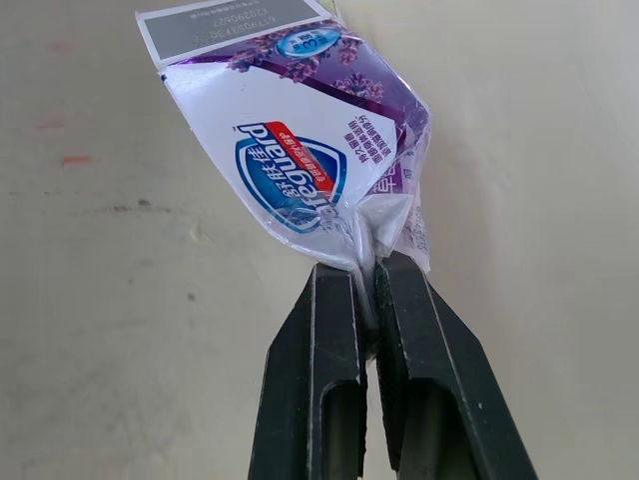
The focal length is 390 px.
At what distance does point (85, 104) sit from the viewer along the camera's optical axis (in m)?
0.151

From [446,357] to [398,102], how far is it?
3.31 inches

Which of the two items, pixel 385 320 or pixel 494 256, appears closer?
pixel 385 320

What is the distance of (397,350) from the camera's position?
0.063 metres

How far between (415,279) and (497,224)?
92 millimetres

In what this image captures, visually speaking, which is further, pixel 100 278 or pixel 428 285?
pixel 100 278

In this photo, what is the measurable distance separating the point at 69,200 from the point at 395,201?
4.59 inches

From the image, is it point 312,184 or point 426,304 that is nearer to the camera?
point 426,304

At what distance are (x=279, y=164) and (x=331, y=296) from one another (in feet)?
0.158

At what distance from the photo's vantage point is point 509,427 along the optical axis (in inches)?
2.15

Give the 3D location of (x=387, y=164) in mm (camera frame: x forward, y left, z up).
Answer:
(107, -18, 20)

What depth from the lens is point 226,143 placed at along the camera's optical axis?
11.0 centimetres

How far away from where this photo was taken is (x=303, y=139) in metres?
0.111

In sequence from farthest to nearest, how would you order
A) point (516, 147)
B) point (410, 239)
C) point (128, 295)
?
1. point (516, 147)
2. point (128, 295)
3. point (410, 239)

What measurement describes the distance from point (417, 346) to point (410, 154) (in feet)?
0.213

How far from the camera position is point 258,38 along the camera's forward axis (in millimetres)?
125

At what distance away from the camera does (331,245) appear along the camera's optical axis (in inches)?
3.63

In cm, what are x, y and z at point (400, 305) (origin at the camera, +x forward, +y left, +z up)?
(6.9, -1.4, -1.2)

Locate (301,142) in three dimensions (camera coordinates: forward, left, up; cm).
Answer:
(11.0, 0.6, 2.7)

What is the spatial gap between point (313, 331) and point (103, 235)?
4.16 inches

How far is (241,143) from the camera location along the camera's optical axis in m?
0.110

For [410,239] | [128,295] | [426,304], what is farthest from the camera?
[128,295]

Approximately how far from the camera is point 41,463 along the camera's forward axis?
0.116 m
